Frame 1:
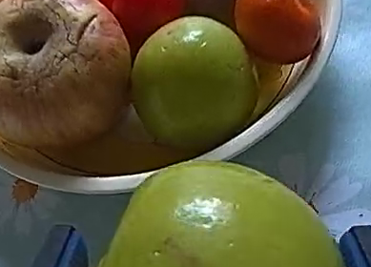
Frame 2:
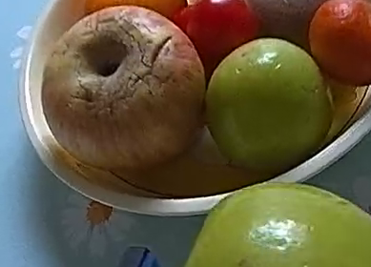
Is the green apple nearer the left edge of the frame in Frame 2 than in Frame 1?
No.

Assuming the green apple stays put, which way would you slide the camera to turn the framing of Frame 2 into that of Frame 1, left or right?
Right.

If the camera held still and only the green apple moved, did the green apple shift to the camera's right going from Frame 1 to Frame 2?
Yes.

